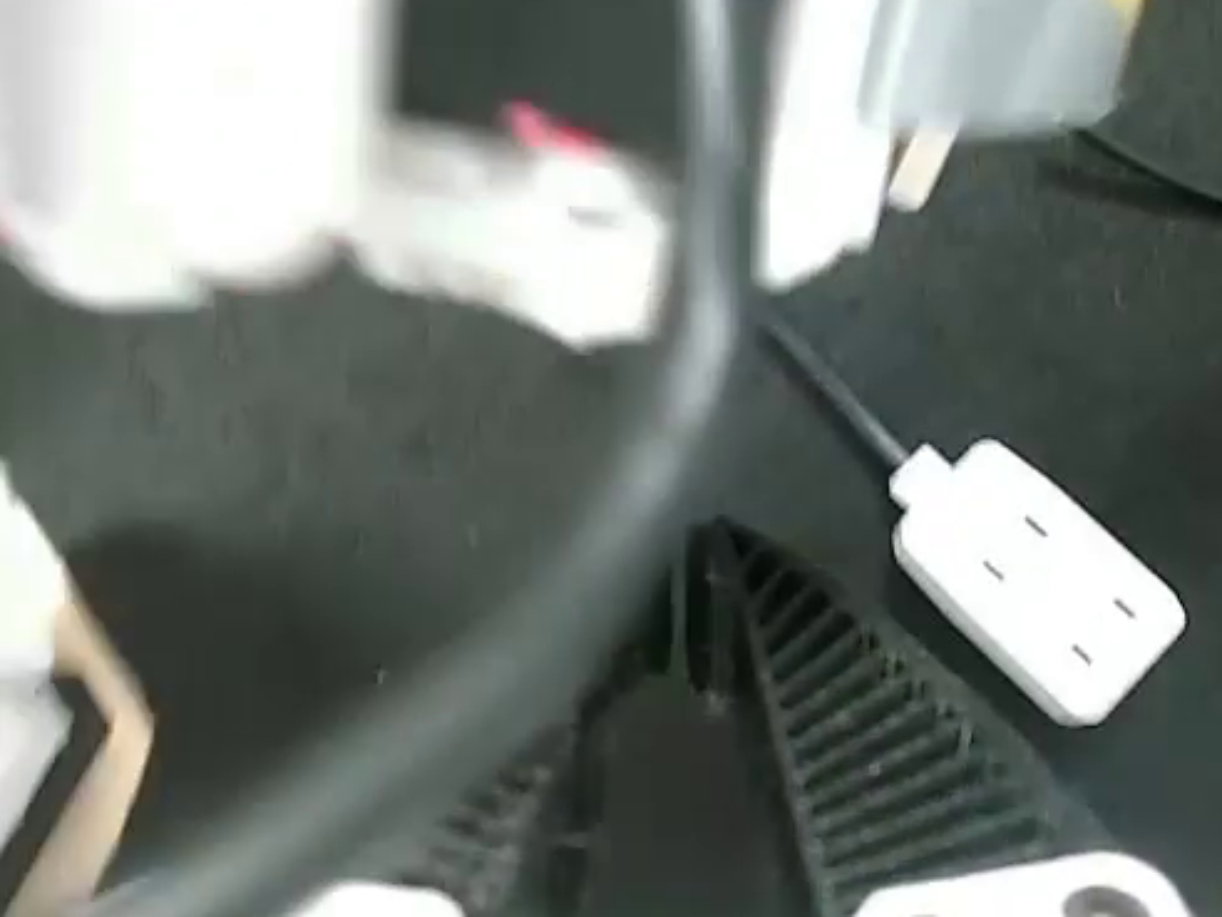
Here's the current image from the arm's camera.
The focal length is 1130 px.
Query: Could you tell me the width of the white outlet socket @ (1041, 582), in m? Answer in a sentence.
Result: To grasp the white outlet socket @ (1041, 582), the gripper must open about 0.033 metres.
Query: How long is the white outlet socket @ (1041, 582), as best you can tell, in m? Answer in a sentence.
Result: The object referred to as the white outlet socket @ (1041, 582) is roughly 0.058 metres long.
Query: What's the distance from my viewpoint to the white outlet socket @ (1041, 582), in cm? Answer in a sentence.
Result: The camera is separated from the white outlet socket @ (1041, 582) by 21.0 centimetres.
